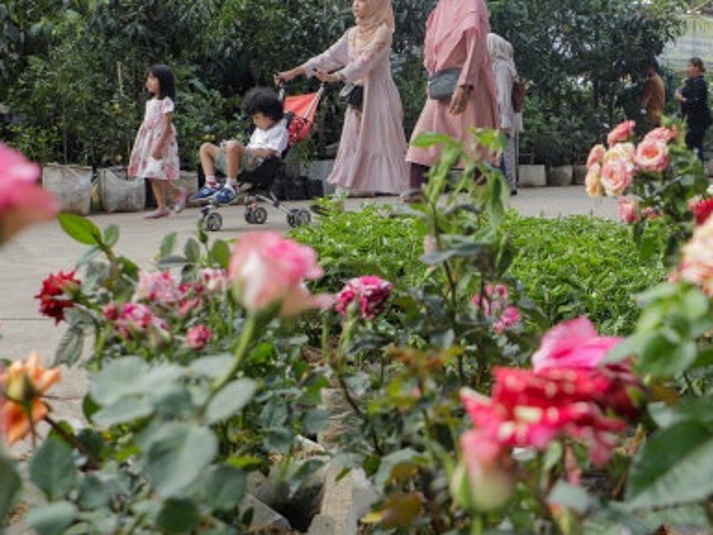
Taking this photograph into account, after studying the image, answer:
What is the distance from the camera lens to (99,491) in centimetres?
101

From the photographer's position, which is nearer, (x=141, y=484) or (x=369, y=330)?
(x=141, y=484)

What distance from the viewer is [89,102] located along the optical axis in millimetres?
9702

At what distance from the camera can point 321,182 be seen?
452 inches

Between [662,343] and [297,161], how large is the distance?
10.7 m

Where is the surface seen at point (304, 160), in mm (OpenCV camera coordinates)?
(-511, -1060, 11668)

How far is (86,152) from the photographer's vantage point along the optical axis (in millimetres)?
10142

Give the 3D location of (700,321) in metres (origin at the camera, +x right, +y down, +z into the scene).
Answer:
(0.25, 0.04, 0.83)

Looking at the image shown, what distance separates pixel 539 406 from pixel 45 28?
9470mm

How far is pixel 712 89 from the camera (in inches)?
762

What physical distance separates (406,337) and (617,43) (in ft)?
44.4

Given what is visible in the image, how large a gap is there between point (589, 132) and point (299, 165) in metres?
4.42

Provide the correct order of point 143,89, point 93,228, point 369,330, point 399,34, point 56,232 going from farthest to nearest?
point 399,34, point 143,89, point 56,232, point 369,330, point 93,228

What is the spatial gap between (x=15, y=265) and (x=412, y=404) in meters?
4.89

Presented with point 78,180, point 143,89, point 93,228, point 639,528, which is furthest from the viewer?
point 143,89

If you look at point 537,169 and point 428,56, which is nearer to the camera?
point 428,56

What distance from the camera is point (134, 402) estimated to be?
89 cm

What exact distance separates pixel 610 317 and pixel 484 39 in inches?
126

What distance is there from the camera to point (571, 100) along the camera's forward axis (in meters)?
14.6

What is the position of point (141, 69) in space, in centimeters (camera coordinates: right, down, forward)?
(-198, -183, 1094)

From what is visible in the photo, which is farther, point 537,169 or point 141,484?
point 537,169

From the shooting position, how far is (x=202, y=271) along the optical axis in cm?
165

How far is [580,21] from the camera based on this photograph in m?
14.3
